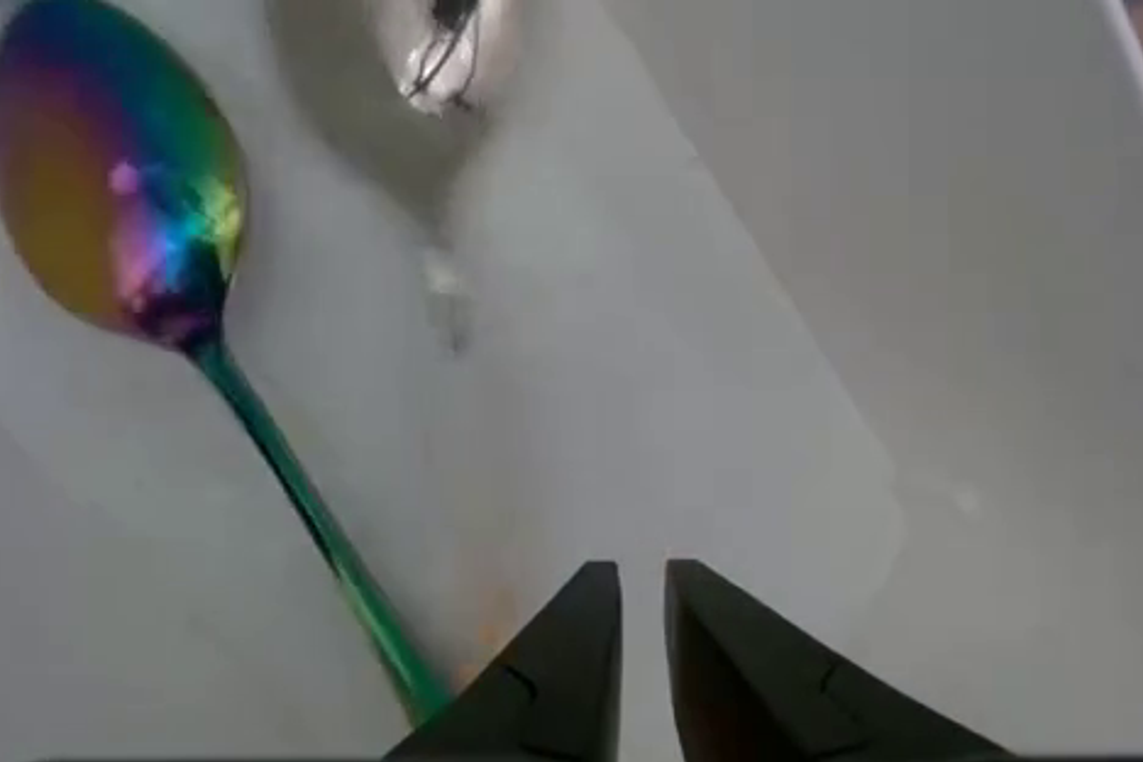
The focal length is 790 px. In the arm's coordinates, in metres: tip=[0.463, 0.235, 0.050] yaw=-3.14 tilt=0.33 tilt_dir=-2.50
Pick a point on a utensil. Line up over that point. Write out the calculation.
Utensil: at (113, 155)
Where the gripper would land: (561, 519)
Offset right in the image ≈ -0.068 m
Offset up in the image ≈ 0.059 m
Image right, in the arm's axes = (cos(yaw), sin(yaw)) = (cos(-3.14), sin(-3.14)) = (-1.000, -0.002)
Image up, in the arm's axes = (-sin(yaw), cos(yaw)) = (0.002, -1.000)
Move = offset right * image right + offset up * image up = -0.068 * (-1.000, -0.002) + 0.059 * (0.002, -1.000) = (0.068, -0.059) m
Goal = tip + move = (0.463, 0.235) + (0.068, -0.059) = (0.531, 0.176) m
Distance to move = sqrt(0.068^2 + (-0.059)^2) = 0.090 m
Already lined up (within 0.02 m)? 0.090 >= 0.02, so no
